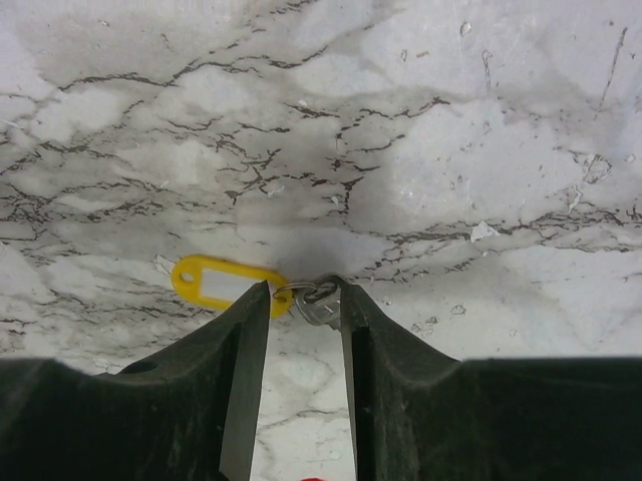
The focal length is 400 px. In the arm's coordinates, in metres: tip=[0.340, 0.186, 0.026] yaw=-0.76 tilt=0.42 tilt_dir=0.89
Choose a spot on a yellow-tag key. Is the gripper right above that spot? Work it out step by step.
Yellow-tag key: at (226, 284)
Spot straight below the gripper: (306, 276)
Offset right in the image ~ -0.032 m
Offset up in the image ~ -0.004 m
Image right, in the arm's axes = (cos(yaw), sin(yaw)) = (cos(-0.76), sin(-0.76)) = (0.725, -0.689)
Image up, in the arm's axes = (-sin(yaw), cos(yaw)) = (0.689, 0.725)
Move = offset right * image right + offset up * image up = -0.032 * (0.725, -0.689) + (-0.004) * (0.689, 0.725) = (-0.026, 0.019) m
New position = tip + move = (0.340, 0.186) + (-0.026, 0.019) = (0.314, 0.205) m
Distance to move = sqrt((-0.026)**2 + 0.019**2) = 0.032 m
Lined up (within 0.02 m)? 0.032 >= 0.02, so no
